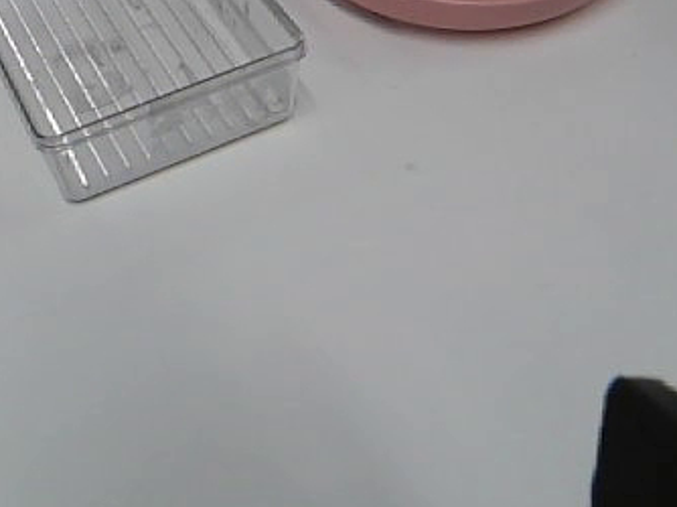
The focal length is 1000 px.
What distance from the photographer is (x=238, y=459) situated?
1.262 ft

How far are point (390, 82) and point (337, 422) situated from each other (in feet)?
0.636

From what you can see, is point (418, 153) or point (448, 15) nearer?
point (418, 153)

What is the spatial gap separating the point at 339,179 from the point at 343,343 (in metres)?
0.090

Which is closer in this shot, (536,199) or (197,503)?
(197,503)

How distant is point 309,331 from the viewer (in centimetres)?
42.0

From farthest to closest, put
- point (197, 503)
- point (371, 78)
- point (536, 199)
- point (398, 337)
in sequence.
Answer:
1. point (371, 78)
2. point (536, 199)
3. point (398, 337)
4. point (197, 503)

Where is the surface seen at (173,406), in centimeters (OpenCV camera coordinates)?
(-6.6, 6.1, 39.7)

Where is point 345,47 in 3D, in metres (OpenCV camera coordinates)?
(0.004, -0.109, 0.526)

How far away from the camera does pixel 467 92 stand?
50.8cm

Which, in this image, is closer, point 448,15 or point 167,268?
point 167,268

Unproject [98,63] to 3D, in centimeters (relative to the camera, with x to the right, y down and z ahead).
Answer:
(-12.7, -10.0, 51.5)

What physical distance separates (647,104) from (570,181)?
0.067m

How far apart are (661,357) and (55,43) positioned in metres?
0.337

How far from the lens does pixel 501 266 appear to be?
1.452 feet

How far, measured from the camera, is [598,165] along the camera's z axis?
47.9 centimetres

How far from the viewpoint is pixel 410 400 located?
402 mm

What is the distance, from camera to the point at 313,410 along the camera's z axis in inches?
15.67

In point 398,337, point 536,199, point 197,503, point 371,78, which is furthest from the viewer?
point 371,78

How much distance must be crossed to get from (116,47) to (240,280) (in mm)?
169

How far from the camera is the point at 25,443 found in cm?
38.6

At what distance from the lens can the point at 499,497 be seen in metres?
0.380

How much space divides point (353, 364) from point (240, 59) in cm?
19.0
